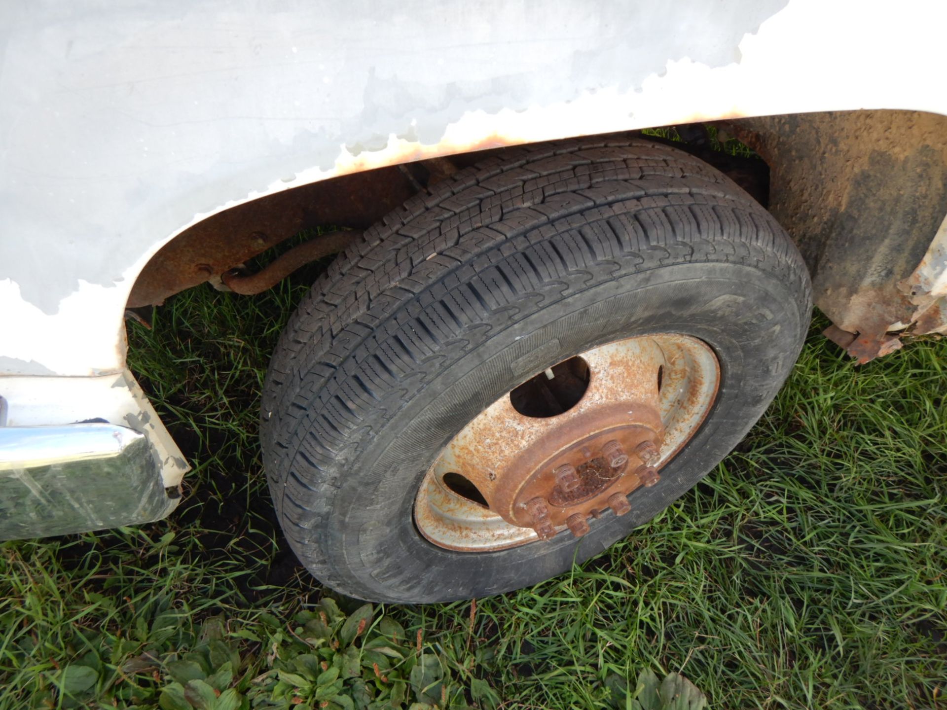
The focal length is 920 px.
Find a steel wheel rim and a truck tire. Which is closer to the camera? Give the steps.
Steel wheel rim: pixel (593, 410), depth ≈ 123.4 cm
Truck tire: pixel (496, 349), depth ≈ 101.3 cm
Compare the depths: 101.3 < 123.4
Closer: truck tire
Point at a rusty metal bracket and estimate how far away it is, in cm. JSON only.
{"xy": [289, 262], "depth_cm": 136.9}
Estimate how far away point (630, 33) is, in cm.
86.5
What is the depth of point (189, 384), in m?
1.563
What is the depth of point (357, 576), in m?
1.206
